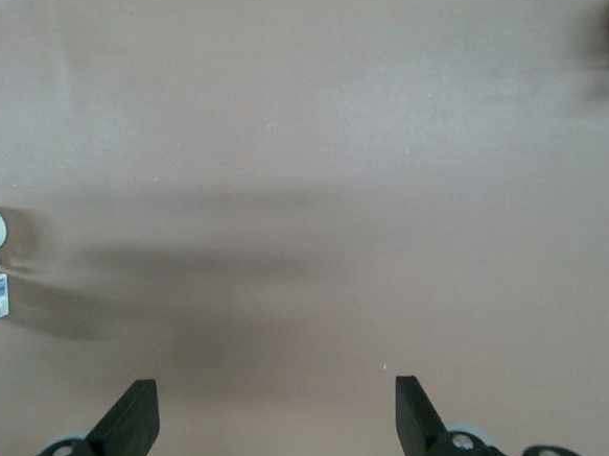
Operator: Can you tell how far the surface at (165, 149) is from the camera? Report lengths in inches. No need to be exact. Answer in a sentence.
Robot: The surface at (165, 149) has a depth from the camera of 23 in.
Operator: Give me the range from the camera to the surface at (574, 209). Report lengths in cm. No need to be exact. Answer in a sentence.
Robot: From the lens, the surface at (574, 209) is about 54 cm away.
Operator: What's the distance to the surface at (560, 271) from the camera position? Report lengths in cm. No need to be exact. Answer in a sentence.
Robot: The distance between the lens and the surface at (560, 271) is 56 cm.
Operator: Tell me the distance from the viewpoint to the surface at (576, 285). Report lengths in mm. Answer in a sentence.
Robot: The z-distance from the camera to the surface at (576, 285) is 558 mm.
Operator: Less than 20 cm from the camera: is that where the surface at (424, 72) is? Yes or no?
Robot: no
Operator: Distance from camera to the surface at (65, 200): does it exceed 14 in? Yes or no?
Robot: yes
